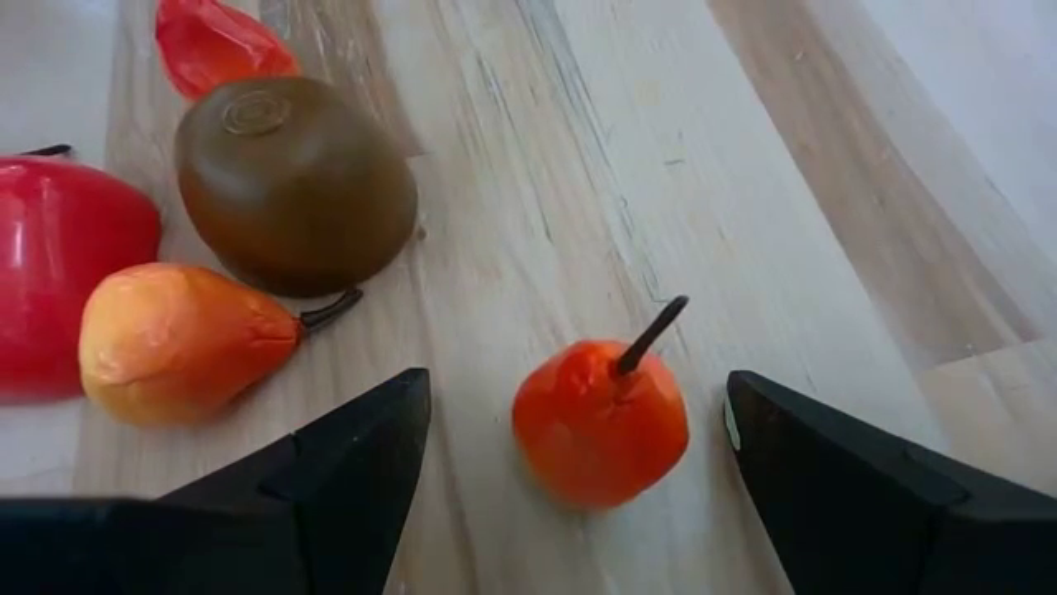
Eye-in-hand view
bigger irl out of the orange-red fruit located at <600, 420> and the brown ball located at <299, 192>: the brown ball
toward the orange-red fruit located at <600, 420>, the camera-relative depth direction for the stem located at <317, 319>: closer
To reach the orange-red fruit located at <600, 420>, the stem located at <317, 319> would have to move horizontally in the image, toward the right.
